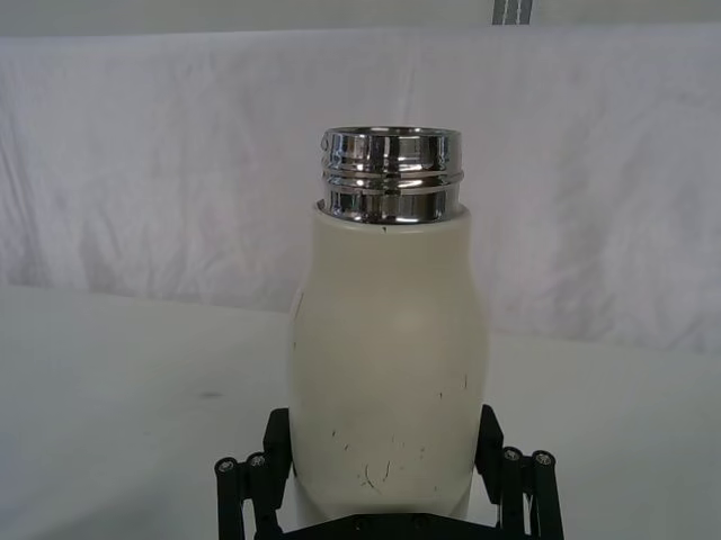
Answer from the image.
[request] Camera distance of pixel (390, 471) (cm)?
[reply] 13.7 cm
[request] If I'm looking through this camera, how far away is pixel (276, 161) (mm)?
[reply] 522 mm
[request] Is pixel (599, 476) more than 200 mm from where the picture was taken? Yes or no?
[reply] Yes
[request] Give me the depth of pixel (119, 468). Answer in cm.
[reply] 30.1 cm
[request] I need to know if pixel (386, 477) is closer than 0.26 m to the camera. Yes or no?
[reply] Yes
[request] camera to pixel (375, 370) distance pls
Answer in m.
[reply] 0.126 m
